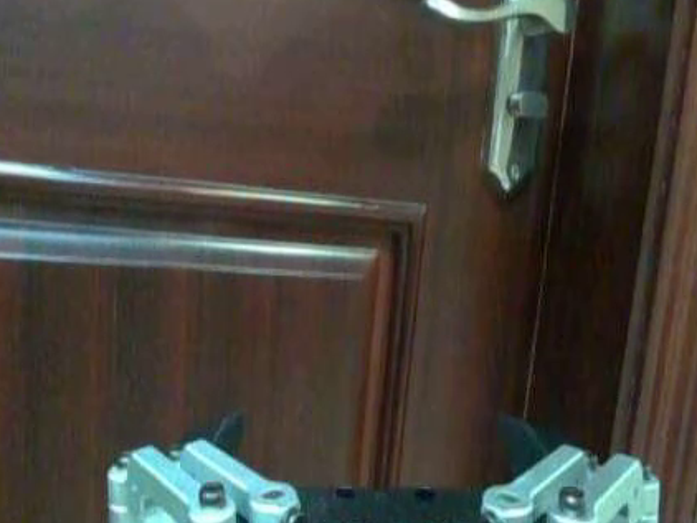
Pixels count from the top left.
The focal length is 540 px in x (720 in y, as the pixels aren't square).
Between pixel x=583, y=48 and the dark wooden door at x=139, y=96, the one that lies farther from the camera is pixel x=583, y=48.
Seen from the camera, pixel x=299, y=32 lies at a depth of 0.373 m.
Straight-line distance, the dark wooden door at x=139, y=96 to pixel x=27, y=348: 0.147 m.
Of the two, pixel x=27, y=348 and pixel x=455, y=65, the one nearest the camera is pixel x=27, y=348.
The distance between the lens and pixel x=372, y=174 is 0.405 m.
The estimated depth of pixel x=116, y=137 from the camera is 0.349 m.
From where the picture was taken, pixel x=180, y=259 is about 0.375 m away.
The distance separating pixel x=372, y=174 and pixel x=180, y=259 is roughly 0.148 m.
